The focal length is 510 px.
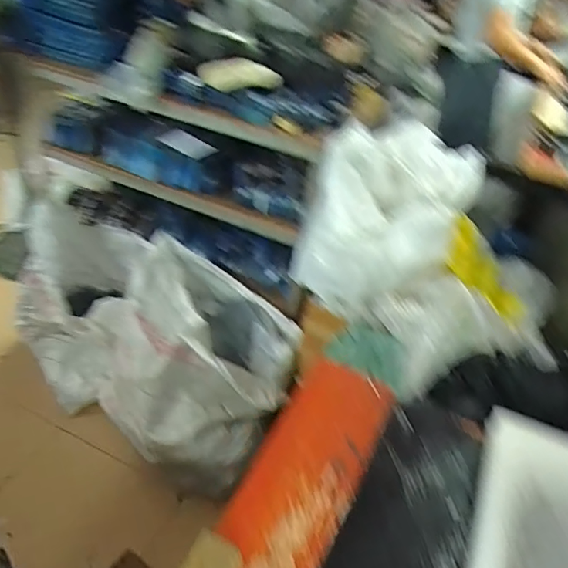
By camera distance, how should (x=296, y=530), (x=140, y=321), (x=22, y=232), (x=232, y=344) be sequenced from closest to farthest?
(x=296, y=530)
(x=140, y=321)
(x=232, y=344)
(x=22, y=232)

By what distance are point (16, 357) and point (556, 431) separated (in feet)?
5.100

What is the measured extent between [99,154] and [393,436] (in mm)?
1233

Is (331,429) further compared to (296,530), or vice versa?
(331,429)

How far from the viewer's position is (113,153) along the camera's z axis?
149.7 cm

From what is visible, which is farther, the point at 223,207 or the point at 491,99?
the point at 491,99

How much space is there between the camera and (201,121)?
138.9 centimetres

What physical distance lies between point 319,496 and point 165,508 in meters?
1.157

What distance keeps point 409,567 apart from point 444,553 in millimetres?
43

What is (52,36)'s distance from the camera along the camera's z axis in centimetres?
125.9

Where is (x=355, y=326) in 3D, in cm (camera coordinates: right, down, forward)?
(20.0, 11.8, 142.9)

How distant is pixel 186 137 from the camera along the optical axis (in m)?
1.473

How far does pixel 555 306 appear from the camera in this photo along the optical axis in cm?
159.3

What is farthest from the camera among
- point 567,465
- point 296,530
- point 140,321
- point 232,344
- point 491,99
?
point 491,99

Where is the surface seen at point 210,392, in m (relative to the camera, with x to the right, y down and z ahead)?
(-0.226, 0.333, 1.565)

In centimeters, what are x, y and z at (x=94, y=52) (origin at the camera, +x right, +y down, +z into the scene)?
(-48.3, -59.0, 130.0)

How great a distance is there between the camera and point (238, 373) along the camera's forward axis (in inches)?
59.51

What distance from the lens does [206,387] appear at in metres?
1.534

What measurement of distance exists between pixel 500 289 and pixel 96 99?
4.203ft

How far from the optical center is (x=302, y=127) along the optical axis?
1.392 metres

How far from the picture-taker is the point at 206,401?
1587 mm

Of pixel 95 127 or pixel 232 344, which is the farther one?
pixel 232 344

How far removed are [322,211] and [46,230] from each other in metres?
0.940
